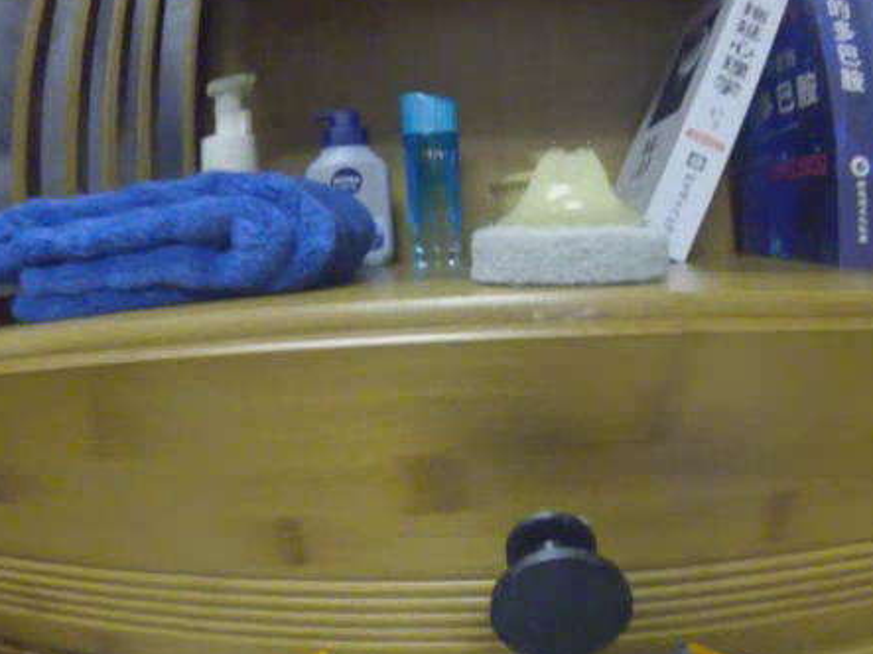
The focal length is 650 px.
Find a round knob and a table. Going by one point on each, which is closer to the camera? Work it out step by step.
Round knob: pixel (560, 586), depth ~ 16.7 cm
Table: pixel (808, 288), depth ~ 20.6 cm
Compare the depths: 16.7 < 20.6
Answer: round knob
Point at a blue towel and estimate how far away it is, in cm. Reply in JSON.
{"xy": [156, 243], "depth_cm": 22.9}
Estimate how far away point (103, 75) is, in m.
0.304
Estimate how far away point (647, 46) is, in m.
0.470
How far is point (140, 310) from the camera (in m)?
0.243
